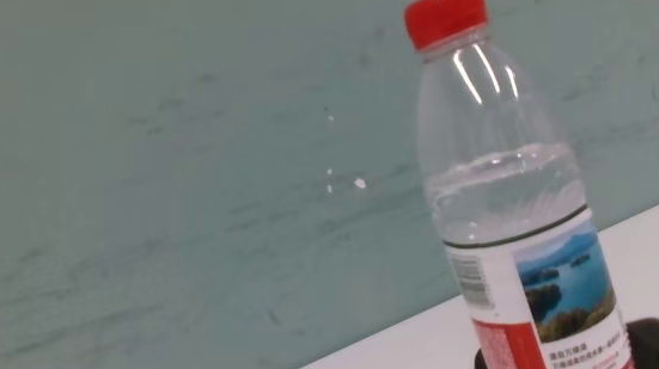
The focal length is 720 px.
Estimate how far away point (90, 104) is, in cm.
51.8
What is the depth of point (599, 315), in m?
0.297
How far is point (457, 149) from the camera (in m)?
0.295
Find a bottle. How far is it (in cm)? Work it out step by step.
Position in the image: (500, 171)
Edge pixels: (441, 238), (584, 193)
Span in pixels = √((584 - 441)² + (238 - 193)²) = 150 px
Real span ≈ 6.1 cm
Depth = focal length · real span / span in pixels = 720 · 6.1 / 150 = 29.3 cm
